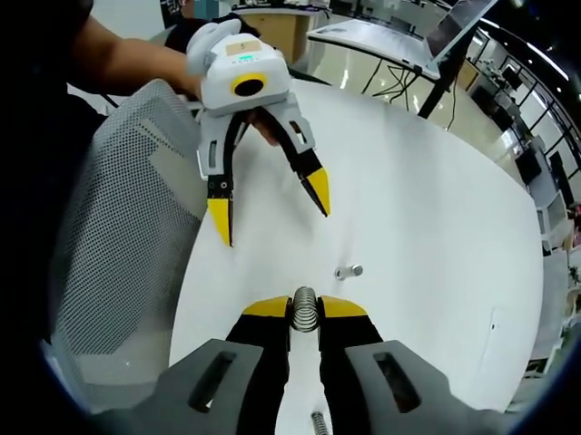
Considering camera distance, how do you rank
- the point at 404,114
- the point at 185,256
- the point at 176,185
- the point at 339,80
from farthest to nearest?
the point at 339,80, the point at 404,114, the point at 185,256, the point at 176,185

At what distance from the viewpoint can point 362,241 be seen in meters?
0.243

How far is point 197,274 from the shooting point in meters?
0.215

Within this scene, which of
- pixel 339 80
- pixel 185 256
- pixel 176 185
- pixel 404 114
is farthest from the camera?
pixel 339 80

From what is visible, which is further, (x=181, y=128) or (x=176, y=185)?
(x=176, y=185)

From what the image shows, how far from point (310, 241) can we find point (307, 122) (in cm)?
14.0

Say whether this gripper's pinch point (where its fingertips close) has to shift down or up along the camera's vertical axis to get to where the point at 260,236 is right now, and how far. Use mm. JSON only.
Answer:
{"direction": "up", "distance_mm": 35}

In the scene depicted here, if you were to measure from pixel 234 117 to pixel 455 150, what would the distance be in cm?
49.6

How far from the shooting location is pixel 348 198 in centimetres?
26.6

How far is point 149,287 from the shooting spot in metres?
0.193

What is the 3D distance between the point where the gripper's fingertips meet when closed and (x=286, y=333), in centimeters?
5.6

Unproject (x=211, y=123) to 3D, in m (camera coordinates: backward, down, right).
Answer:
(-0.151, -0.084, -0.080)

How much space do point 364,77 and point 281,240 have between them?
2.317m

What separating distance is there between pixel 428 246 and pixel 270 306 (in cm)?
26.4

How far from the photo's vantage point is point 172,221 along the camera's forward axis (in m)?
0.230

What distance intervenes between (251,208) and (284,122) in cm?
12.5

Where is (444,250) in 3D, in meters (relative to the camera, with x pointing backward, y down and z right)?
(-0.244, 0.058, 0.239)

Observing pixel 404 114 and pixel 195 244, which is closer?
pixel 195 244

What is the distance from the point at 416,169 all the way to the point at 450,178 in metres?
0.103

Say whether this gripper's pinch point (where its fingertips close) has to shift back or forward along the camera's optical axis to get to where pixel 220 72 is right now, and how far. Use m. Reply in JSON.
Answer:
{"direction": "back", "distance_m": 0.031}

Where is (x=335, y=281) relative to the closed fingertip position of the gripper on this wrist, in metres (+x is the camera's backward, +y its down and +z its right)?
(-0.096, 0.019, 0.042)

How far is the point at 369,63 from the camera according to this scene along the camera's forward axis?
6.356 ft

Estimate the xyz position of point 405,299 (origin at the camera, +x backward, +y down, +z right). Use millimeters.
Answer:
(-214, 115, 146)

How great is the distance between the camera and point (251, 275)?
0.719ft

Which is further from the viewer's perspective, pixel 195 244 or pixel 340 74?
pixel 340 74

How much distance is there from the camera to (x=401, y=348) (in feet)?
0.158

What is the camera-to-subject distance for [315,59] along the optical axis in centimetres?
172.2
